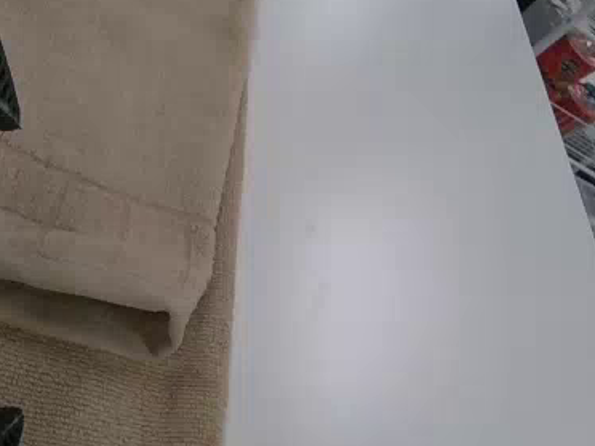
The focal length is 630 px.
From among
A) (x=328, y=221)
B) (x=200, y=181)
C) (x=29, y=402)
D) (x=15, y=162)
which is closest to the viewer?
(x=29, y=402)

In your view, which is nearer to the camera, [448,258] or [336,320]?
[336,320]

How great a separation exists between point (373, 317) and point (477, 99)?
287 mm

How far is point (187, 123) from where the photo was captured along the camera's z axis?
341mm

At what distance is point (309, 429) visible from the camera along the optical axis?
1.001 ft

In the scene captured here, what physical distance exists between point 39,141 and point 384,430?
0.23 m

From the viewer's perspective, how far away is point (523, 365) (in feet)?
1.39

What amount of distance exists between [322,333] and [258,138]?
0.423 feet

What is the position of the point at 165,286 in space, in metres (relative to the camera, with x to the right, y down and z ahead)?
(-0.055, 0.027, 0.261)

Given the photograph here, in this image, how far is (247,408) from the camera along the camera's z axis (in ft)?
0.96

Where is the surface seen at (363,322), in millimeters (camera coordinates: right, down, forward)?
(38, 58, 363)

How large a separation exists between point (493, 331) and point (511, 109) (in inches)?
10.22

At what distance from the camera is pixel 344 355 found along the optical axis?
0.34 metres

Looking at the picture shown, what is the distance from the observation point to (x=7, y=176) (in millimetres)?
268

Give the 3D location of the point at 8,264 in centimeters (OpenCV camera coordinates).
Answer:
(-11.1, 1.6, 23.6)

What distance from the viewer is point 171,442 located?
0.25m

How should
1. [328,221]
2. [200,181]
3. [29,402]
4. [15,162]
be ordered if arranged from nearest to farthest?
[29,402] → [15,162] → [200,181] → [328,221]

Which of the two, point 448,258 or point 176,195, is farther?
point 448,258

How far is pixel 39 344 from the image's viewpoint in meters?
0.24

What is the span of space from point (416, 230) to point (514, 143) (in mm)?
195

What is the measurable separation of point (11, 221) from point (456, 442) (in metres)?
0.26

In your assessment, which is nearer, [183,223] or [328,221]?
[183,223]

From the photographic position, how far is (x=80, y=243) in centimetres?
26.0
